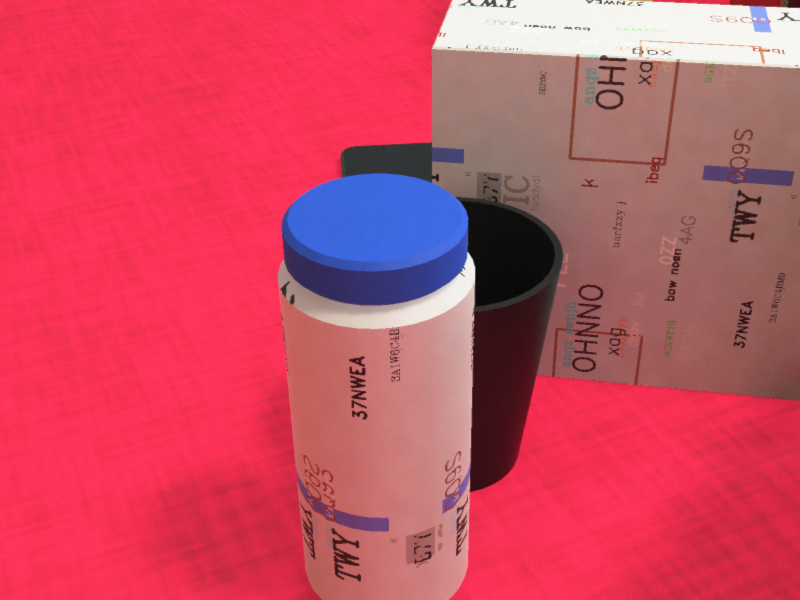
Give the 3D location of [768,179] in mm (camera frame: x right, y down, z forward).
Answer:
(145, -47, 437)

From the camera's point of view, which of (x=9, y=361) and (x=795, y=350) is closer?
(x=795, y=350)

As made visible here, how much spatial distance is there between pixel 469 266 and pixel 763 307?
0.607 ft

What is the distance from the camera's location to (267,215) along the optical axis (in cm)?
63.8

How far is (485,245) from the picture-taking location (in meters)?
0.455

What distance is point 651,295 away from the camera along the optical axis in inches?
18.76

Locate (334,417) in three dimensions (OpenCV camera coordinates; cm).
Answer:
(-2.0, 3.6, 34.1)

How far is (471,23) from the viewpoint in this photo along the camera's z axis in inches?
17.76

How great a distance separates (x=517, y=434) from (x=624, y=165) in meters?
0.116

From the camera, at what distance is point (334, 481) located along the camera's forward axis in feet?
1.172

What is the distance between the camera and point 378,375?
12.90 inches

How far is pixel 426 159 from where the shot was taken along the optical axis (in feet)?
2.211

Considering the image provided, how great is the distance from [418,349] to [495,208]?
0.135m

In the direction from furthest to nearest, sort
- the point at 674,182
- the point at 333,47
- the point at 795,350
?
the point at 333,47 > the point at 795,350 > the point at 674,182

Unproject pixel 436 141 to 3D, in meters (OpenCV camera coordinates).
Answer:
(0.015, -0.065, 0.454)

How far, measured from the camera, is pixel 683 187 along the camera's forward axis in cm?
44.5

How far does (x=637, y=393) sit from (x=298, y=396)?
0.673 feet

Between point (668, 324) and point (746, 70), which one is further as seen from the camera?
point (668, 324)

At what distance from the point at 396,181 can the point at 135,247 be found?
0.985ft

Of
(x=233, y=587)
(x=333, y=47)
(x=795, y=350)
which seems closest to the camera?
(x=233, y=587)

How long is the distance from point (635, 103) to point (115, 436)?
259mm

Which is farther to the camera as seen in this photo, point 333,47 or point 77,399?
point 333,47

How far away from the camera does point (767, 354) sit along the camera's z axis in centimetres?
48.3
